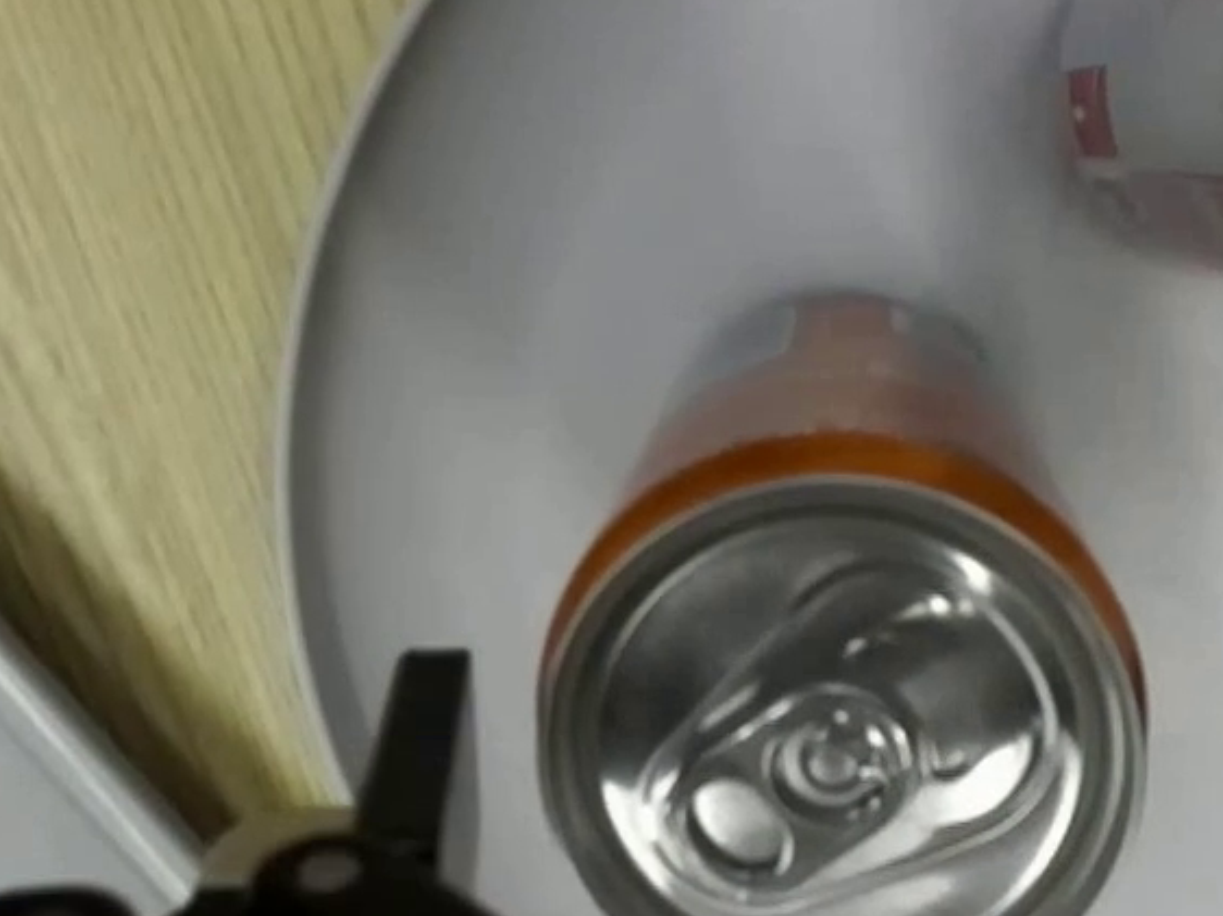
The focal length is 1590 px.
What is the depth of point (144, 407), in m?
0.25
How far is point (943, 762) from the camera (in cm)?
14.3
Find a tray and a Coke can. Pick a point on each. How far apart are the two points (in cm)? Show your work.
Tray: pixel (710, 112), depth: about 22.9 cm
Coke can: pixel (836, 649), depth: about 14.2 cm
Offset in the image plane: about 7.1 cm
Depth offset = 22.9 - 14.2 = 8.7 cm
Distance = sqrt(offset in the image plane^2 + depth offset^2) = sqrt(7.1^2 + 8.7^2) = 11.2 cm
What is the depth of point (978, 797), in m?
0.14
